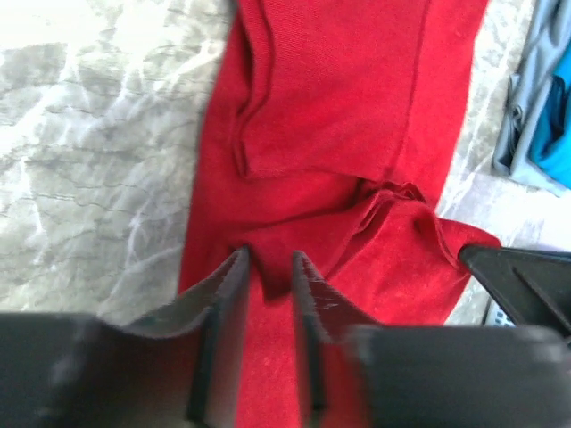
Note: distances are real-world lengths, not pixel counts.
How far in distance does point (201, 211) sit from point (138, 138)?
4.4 centimetres

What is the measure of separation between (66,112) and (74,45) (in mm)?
24

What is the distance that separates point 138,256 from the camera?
0.16m

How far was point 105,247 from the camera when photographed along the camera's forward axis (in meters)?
0.15

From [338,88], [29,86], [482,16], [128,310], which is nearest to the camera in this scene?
[29,86]

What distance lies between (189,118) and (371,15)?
12.5 cm

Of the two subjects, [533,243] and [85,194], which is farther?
[533,243]

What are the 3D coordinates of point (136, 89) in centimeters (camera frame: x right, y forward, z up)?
(-6.1, 14.3, 5.2)

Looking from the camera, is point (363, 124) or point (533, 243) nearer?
point (363, 124)

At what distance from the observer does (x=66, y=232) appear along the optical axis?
0.14m

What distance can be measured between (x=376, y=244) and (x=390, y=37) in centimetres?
13.1

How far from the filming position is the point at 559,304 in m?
0.22

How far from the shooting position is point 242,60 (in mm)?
163

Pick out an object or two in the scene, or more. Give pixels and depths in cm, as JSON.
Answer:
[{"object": "red cloth", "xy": [357, 116], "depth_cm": 20.6}]

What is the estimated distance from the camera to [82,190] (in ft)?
0.46

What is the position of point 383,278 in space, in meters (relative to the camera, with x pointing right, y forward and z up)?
(0.069, 0.244, -0.044)

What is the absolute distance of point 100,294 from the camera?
15.5 centimetres

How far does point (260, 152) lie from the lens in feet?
0.57
